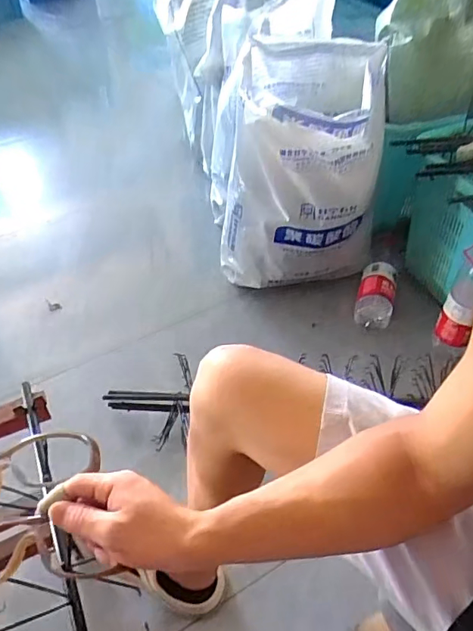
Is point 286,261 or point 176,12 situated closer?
point 286,261

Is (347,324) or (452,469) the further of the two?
(347,324)

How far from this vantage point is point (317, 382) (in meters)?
0.523

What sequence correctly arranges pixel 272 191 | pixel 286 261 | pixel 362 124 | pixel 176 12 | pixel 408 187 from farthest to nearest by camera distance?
pixel 176 12 → pixel 408 187 → pixel 286 261 → pixel 272 191 → pixel 362 124

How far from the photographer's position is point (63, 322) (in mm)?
1295

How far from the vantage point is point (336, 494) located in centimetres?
40.7

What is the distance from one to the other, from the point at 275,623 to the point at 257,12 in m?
1.370

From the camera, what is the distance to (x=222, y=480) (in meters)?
0.585

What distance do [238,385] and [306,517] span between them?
151 millimetres

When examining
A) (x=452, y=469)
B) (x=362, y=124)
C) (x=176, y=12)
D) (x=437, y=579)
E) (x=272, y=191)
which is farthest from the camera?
(x=176, y=12)

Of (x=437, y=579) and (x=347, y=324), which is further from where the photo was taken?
(x=347, y=324)

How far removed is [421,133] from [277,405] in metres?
0.952

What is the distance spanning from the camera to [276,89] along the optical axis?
122.4 centimetres

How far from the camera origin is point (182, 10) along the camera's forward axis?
2117 millimetres

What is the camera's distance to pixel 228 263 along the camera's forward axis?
4.206 feet

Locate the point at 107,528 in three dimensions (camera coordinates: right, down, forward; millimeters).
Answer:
(-97, 160, 379)

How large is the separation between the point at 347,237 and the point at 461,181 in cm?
26.3

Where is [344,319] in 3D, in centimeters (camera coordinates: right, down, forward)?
(27.0, 1.0, 125.7)

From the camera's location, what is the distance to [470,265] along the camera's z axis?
1004 millimetres

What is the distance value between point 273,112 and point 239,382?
23.85 inches

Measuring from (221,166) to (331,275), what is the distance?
0.505 meters

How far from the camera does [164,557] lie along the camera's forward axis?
1.268 feet

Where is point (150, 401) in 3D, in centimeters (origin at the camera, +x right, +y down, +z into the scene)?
(-16.9, 16.8, 98.8)
